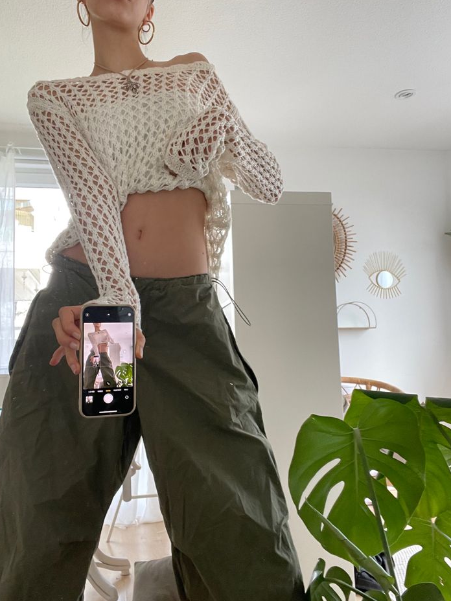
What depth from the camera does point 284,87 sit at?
204 centimetres

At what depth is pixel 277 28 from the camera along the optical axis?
169 cm

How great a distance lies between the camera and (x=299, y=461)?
0.48 m

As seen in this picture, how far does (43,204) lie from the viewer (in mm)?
2203

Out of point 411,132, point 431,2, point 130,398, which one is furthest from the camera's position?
point 411,132

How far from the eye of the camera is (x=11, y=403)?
1.63 ft

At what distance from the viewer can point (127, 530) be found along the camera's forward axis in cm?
189

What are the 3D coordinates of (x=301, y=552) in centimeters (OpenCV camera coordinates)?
(14, 48, 99)

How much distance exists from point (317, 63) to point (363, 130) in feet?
2.21

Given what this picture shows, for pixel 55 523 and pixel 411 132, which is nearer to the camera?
pixel 55 523

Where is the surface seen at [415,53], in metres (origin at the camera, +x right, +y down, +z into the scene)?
(0.68, -0.89, 1.88)

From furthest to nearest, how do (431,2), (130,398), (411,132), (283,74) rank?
(411,132) → (283,74) → (431,2) → (130,398)

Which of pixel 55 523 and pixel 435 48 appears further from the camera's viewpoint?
pixel 435 48

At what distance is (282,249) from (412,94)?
4.86 feet

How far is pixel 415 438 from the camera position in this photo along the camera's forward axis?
47cm

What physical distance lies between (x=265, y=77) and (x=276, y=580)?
1854 millimetres

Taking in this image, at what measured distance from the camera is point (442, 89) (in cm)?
216

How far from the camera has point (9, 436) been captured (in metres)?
0.49

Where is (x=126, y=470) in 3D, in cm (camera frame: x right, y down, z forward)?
(-10, 17, 54)

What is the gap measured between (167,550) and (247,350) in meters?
0.84

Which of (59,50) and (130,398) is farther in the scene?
(59,50)

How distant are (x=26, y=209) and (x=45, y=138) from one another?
1.78 metres

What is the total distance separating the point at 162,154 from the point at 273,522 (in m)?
0.39
